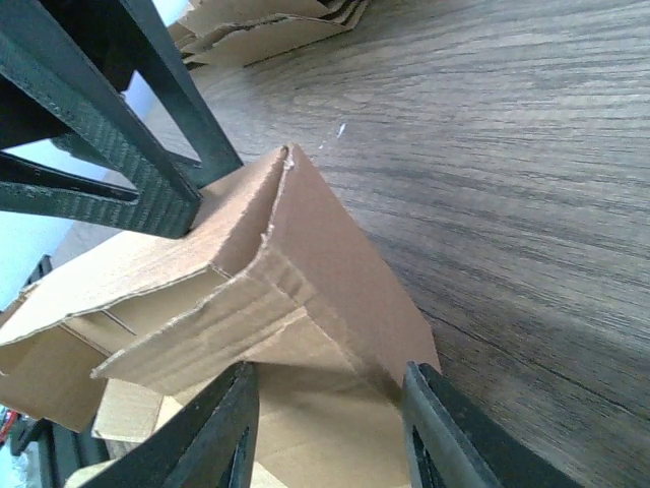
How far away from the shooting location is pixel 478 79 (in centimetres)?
20.1

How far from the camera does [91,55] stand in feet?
0.429

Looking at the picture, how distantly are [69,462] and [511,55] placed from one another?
15.19 inches

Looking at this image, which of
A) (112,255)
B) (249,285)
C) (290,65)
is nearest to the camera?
(249,285)

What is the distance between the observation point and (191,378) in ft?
0.327

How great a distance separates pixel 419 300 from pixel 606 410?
72mm

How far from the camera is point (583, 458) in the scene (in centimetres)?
10.9

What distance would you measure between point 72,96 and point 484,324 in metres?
0.143

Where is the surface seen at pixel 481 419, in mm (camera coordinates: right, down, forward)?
(27, 29, 66)

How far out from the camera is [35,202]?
0.107 m

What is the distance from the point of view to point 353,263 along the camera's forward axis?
0.359 ft

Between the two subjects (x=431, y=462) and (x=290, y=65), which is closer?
(x=431, y=462)

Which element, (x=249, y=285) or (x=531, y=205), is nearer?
(x=249, y=285)

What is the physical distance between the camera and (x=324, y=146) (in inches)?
10.39

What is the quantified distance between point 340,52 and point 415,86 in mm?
107

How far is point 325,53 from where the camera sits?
12.89 inches

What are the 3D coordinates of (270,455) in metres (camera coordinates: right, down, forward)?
(-0.016, 0.065, 0.121)

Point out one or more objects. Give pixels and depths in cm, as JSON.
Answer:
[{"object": "box", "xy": [325, 254], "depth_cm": 9.5}]
